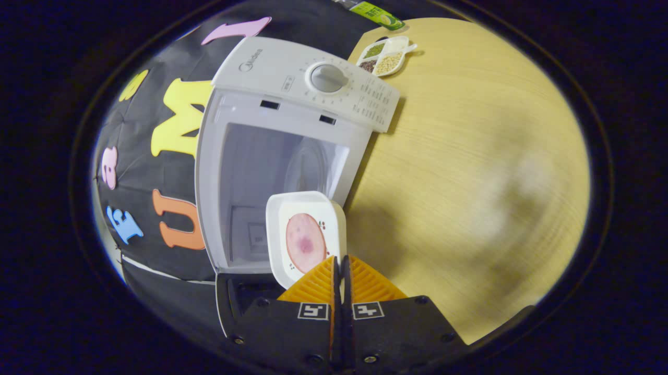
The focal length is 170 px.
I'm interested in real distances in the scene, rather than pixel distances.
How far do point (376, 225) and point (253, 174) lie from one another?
1.128 ft

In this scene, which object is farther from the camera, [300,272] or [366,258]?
[366,258]

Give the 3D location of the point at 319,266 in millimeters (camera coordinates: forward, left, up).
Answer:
(120, 14, -70)

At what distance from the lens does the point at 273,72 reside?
0.373ft

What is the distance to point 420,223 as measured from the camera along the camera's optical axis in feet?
0.610

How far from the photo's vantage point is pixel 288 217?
0.764ft

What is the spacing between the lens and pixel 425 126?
0.187 metres

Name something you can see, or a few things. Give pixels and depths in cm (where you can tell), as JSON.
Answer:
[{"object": "pink food slice", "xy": [305, 242], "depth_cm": 19.9}, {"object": "microwave", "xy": [271, 156]}, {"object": "bottle", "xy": [377, 11]}]

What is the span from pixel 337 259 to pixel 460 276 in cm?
14.3

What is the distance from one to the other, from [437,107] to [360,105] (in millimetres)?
106

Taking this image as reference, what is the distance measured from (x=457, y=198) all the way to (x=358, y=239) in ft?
0.600

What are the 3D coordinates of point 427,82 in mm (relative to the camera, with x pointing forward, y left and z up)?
(171, -136, 183)

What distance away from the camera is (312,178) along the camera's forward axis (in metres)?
0.343

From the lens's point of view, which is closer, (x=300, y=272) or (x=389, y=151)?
(x=300, y=272)

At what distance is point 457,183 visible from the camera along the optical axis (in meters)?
0.150

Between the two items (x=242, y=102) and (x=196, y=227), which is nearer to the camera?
(x=242, y=102)

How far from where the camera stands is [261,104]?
147 millimetres

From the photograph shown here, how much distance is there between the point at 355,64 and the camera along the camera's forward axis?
322mm
